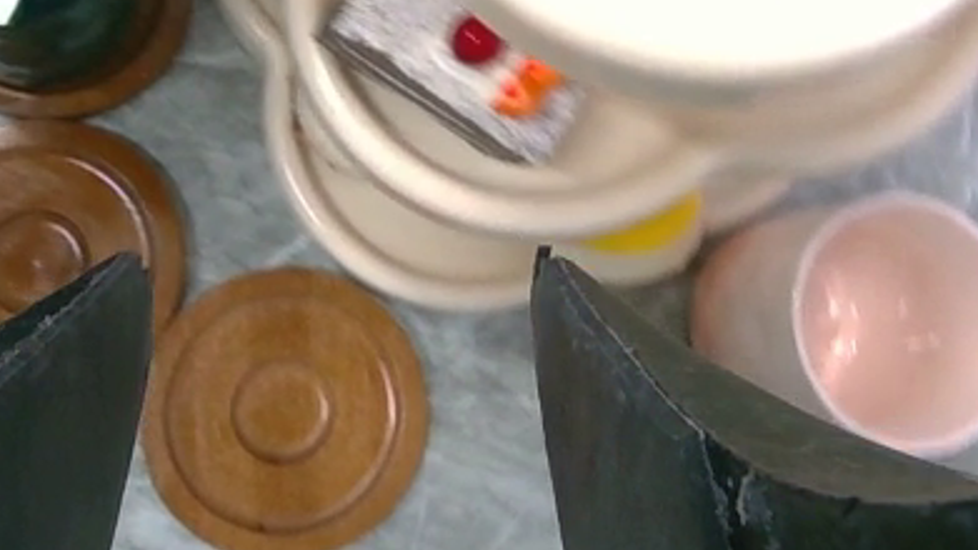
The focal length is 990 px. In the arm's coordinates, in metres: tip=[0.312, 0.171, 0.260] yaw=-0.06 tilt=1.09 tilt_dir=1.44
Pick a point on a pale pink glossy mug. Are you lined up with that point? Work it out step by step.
Pale pink glossy mug: pixel (869, 311)
Where the gripper would land if it went straight down: (289, 327)
Offset right in the image ≈ 0.236 m
Offset up in the image ≈ 0.007 m
Image right, in the arm's axes = (cos(yaw), sin(yaw)) = (cos(-0.06), sin(-0.06)) = (0.998, -0.060)
Image up, in the arm's axes = (-sin(yaw), cos(yaw)) = (0.060, 0.998)
Move = offset right × image right + offset up × image up = 0.236 × (0.998, -0.060) + 0.007 × (0.060, 0.998) = (0.236, -0.007) m
Goal = tip + move = (0.312, 0.171) + (0.236, -0.007) = (0.548, 0.164) m
Distance to move = √(0.236² + (-0.007)²) = 0.236 m
Lined up (within 0.02 m)? 0.236 ≥ 0.02, so no
